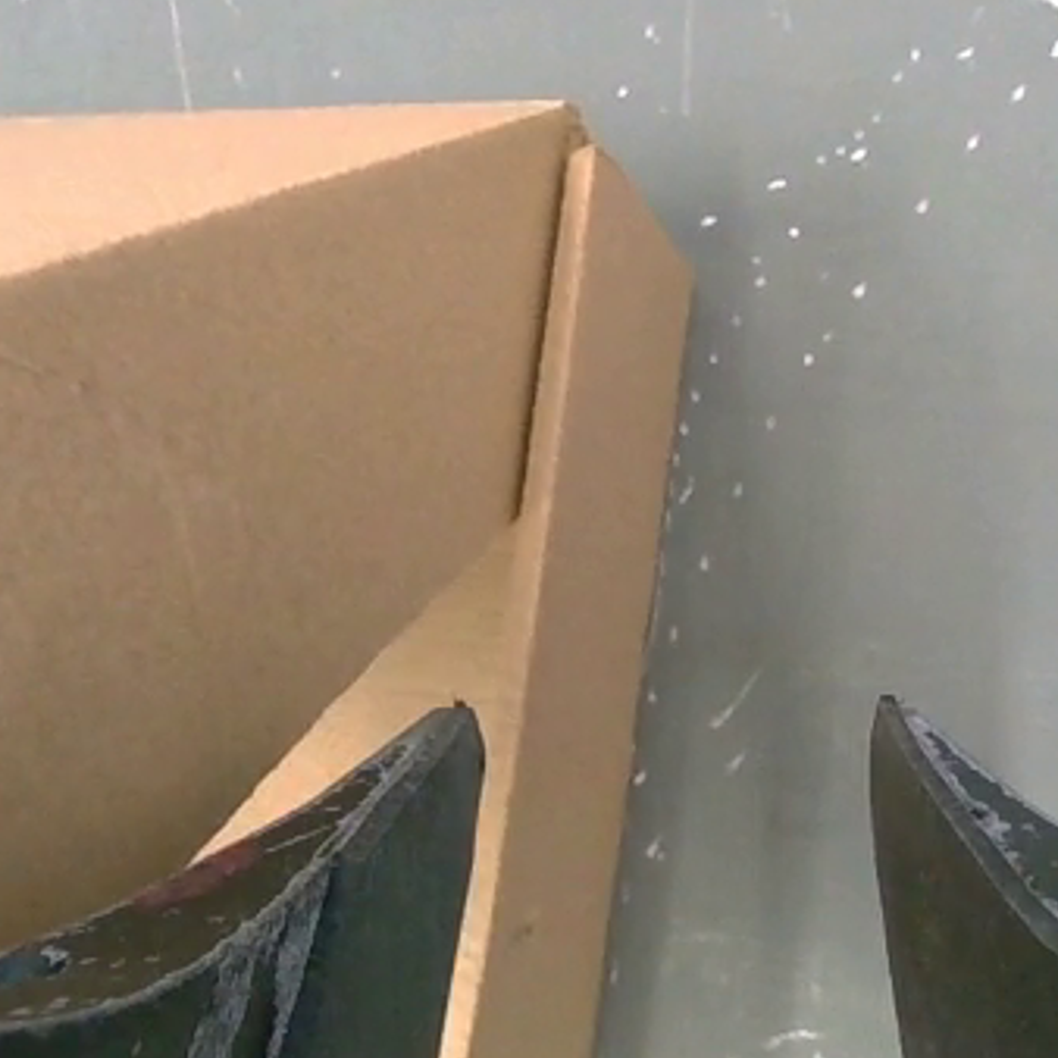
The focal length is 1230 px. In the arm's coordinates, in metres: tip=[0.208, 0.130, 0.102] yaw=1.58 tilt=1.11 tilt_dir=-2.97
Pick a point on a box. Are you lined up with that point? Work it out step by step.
Box: at (158, 455)
Spot straight below the gripper: (823, 767)
Error right in the picture: about -0.035 m
Error up in the picture: about 0.023 m
Picture right, in the arm's axes = (cos(yaw), sin(yaw)) = (cos(1.58), sin(1.58)) = (-0.009, 1.000)
Picture up, in the arm's axes = (-sin(yaw), cos(yaw)) = (-1.000, -0.009)
Move = error right * picture right + error up * picture up = -0.035 * (-0.009, 1.000) + 0.023 * (-1.000, -0.009) = (-0.023, -0.035) m
Target = tip + move = (0.208, 0.130) + (-0.023, -0.035) = (0.185, 0.095) m
Length of the move = sqrt((-0.023)^2 + (-0.035)^2) = 0.042 m
Lined up (within 0.02 m)? 0.042 >= 0.02, so no
